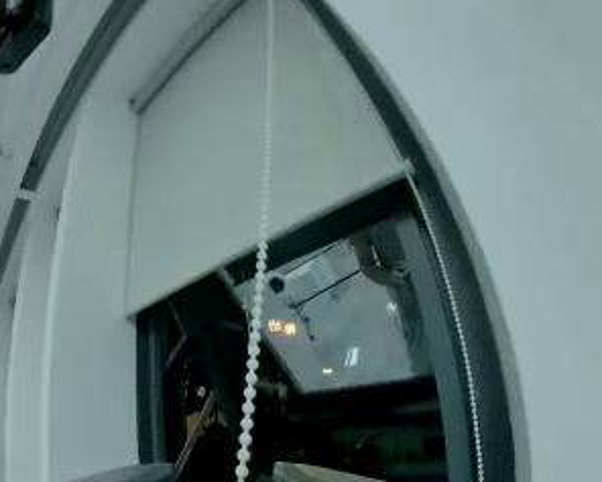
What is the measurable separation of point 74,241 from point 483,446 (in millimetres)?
974

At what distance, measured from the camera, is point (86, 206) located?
797 mm

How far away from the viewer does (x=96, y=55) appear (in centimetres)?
115.1

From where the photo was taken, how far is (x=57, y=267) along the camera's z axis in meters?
0.643

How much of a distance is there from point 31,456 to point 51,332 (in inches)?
41.80

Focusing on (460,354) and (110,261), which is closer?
(460,354)

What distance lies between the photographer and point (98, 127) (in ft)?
3.218

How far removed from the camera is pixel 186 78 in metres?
1.027

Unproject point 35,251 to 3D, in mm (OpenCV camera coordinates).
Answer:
(-1515, -18, 1382)

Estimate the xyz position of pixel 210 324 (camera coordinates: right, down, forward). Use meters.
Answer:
(-0.293, 0.271, 0.955)

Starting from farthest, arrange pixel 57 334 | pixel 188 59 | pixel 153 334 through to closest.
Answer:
pixel 188 59 → pixel 153 334 → pixel 57 334

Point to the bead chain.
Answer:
(255, 330)

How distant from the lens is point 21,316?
1145 millimetres

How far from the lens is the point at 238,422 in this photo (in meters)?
0.862

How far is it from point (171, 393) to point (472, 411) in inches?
29.06

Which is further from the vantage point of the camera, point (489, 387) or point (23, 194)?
point (23, 194)

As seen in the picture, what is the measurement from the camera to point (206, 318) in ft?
3.127

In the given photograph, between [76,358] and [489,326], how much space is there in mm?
814
